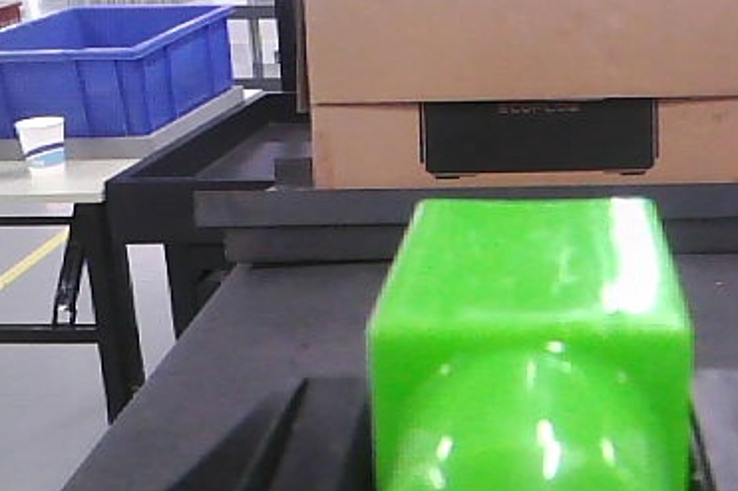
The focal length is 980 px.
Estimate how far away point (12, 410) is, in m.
2.337
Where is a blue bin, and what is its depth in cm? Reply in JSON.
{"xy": [126, 68], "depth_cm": 156.4}
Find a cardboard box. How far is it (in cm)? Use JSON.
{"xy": [528, 78], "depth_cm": 99.5}
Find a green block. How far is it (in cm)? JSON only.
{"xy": [532, 336], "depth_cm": 8.8}
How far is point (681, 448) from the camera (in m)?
0.087
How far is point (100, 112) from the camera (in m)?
1.578
